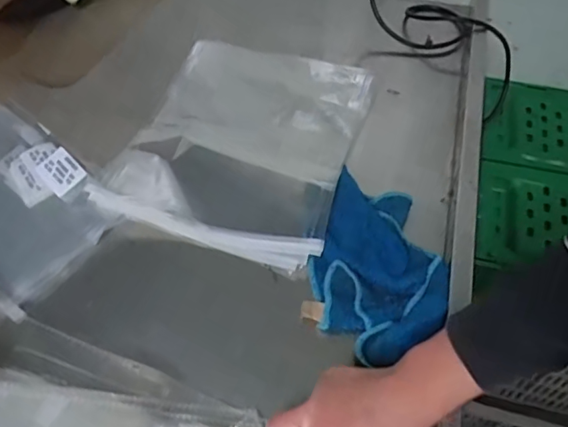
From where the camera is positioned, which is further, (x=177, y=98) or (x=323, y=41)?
(x=323, y=41)

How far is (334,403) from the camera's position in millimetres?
385

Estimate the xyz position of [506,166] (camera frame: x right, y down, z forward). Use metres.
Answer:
(0.348, -0.073, 0.830)

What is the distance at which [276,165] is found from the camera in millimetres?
628

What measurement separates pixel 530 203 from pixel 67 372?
0.663 m

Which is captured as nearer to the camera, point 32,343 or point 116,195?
point 32,343

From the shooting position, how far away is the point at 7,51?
771 millimetres

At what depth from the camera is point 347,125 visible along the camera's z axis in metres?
0.689

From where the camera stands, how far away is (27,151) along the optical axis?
2.060 feet

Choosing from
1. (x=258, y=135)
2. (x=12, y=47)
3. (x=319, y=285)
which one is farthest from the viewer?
(x=12, y=47)

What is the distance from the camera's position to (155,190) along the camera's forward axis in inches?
23.54

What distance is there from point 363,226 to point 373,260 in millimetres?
42

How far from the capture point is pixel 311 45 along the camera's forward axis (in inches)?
32.99

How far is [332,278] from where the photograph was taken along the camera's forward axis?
0.530 m

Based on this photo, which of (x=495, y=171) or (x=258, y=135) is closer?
(x=258, y=135)

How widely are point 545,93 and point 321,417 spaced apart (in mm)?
790

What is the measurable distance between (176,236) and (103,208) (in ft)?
0.277

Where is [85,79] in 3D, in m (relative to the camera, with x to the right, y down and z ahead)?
(-0.291, -0.197, 0.777)

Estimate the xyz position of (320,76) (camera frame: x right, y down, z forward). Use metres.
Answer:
(0.051, -0.192, 0.745)

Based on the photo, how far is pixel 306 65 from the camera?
765 millimetres

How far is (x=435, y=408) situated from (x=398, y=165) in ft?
1.133

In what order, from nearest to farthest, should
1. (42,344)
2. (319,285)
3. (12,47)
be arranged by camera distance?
(42,344)
(319,285)
(12,47)

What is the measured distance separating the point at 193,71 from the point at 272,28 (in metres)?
0.187
